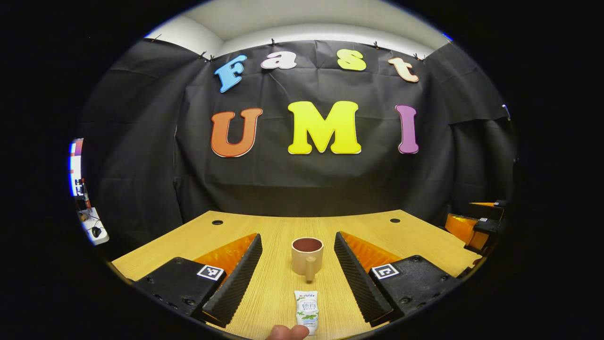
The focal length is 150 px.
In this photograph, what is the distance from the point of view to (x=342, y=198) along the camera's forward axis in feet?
2.24

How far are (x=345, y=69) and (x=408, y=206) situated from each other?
0.93 meters

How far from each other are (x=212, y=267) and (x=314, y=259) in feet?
0.79

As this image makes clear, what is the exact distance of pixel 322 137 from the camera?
66.9 cm

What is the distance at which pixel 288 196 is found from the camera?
2.229 ft

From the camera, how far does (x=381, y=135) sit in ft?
2.17

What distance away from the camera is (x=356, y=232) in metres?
0.48

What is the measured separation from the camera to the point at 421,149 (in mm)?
581

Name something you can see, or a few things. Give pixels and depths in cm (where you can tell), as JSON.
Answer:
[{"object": "beige ceramic cup", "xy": [306, 255], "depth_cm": 26.7}, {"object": "light wooden desktop", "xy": [415, 236], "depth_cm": 38.0}, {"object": "white toothpaste tube", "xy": [306, 311]}]

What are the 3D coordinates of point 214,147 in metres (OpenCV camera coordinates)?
(-0.440, -0.151, 0.673)

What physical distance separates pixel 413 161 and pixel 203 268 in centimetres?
84.4

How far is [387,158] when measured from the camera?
2.153ft

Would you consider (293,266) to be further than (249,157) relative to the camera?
No

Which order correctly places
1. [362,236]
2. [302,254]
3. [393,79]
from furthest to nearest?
[393,79], [362,236], [302,254]

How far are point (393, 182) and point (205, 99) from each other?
1144mm

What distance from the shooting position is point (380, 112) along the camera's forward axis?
663mm

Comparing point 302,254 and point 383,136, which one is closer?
point 302,254

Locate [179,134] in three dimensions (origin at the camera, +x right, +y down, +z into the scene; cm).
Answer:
(-66.8, -24.1, 60.2)
